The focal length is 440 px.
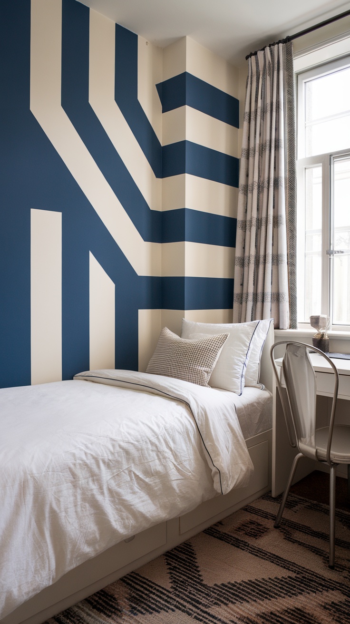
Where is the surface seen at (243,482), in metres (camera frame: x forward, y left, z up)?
(1.99, -0.31, -0.78)

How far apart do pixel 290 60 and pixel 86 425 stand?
2717 mm

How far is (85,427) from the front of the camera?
1.60 meters

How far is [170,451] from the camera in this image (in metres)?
1.76

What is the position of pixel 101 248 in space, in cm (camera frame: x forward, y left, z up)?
(272, 46, 40)

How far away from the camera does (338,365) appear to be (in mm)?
2164

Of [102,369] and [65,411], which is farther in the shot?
[102,369]

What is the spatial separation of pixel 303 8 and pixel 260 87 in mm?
511

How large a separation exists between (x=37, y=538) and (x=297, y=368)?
1.22 meters

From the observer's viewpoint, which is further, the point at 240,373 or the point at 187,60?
the point at 187,60

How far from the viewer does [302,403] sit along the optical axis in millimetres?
1922

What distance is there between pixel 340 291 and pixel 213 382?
3.70ft

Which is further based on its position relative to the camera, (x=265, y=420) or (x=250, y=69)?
(x=250, y=69)

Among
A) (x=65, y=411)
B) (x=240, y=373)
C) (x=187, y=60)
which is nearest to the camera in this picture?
(x=65, y=411)

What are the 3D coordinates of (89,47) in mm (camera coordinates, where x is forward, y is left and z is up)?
(2639, 515, 1598)

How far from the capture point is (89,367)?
270cm

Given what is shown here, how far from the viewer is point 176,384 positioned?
6.89ft

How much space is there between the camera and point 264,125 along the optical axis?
9.95ft

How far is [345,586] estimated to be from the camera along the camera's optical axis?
5.40 feet

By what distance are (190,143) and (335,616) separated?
2680 millimetres

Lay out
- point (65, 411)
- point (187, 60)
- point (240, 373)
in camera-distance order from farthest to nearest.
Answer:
point (187, 60) > point (240, 373) > point (65, 411)

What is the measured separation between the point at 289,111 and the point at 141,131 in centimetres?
101

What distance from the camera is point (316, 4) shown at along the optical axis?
2623mm
